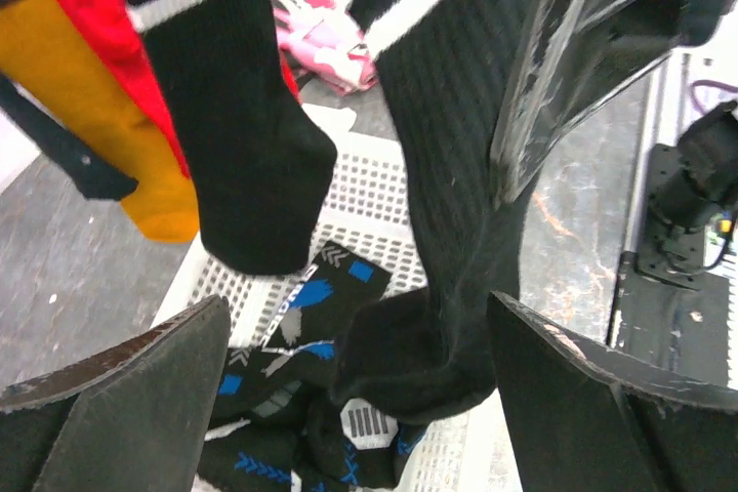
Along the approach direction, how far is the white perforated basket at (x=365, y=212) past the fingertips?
around 262mm

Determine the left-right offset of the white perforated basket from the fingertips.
right 8mm

